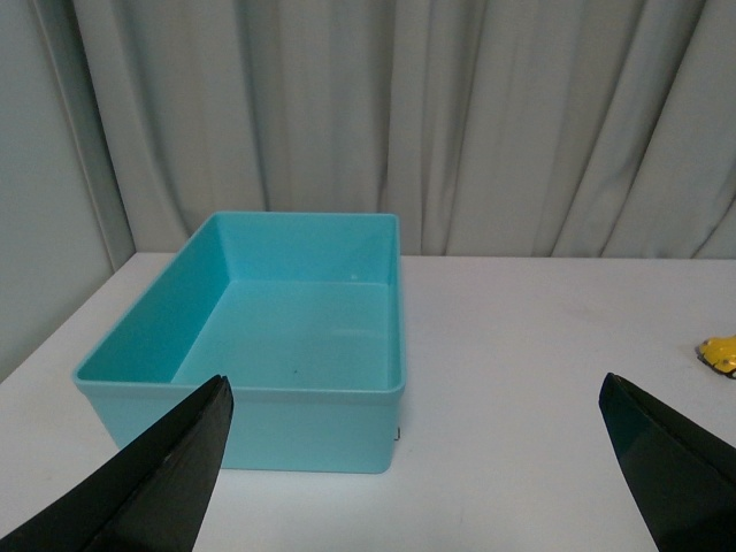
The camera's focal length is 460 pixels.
Query: The spot at pixel (121, 293) is how far from the toy @ (720, 351)?
Result: 72.7 cm
Query: Report the depth value at the tabletop @ (516, 380).
Result: 47.4 cm
Query: For this photo, is the spot at pixel (431, 413) or the spot at pixel (93, 238) closer to the camera?
Result: the spot at pixel (431, 413)
Query: The spot at pixel (121, 293) and the toy @ (720, 351): which of them is farther from the lens?
Result: the spot at pixel (121, 293)
Query: Between the spot at pixel (622, 159) and the spot at pixel (340, 346), what's closest to the camera?
Result: the spot at pixel (340, 346)
Query: How far does the spot at pixel (560, 35) sit from the tabletop @ (516, 380)?
Result: 39.0 cm
Query: How far back from the lens is the spot at pixel (397, 185)?
Result: 61.1 cm
